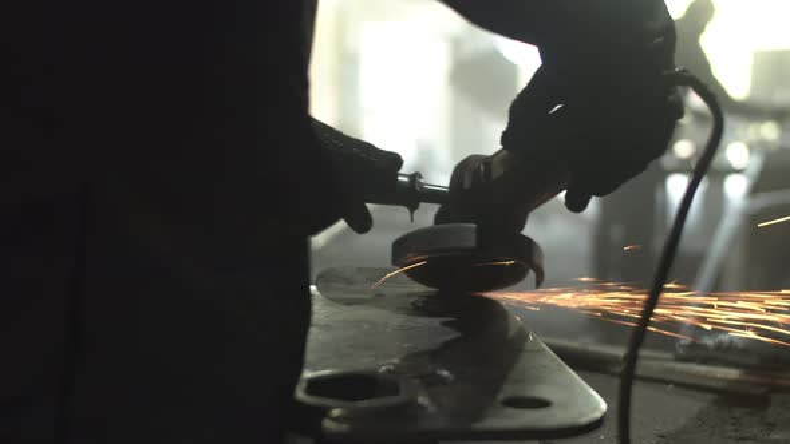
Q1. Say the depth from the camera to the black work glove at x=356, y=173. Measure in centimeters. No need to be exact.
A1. 87 centimeters

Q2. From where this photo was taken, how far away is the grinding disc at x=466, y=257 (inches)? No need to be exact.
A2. 36 inches

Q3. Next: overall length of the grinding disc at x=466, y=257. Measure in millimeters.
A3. 128 millimeters

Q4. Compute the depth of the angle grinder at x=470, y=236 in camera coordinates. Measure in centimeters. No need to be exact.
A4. 89 centimeters

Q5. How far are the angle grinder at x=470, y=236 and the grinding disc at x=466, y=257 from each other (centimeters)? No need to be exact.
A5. 3 centimeters

